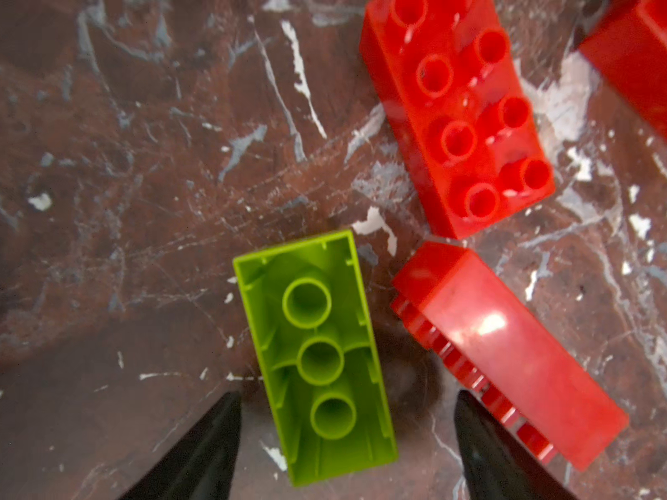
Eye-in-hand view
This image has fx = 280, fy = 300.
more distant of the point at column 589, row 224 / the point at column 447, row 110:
the point at column 589, row 224
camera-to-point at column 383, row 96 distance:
87 mm
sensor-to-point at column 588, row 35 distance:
90 mm
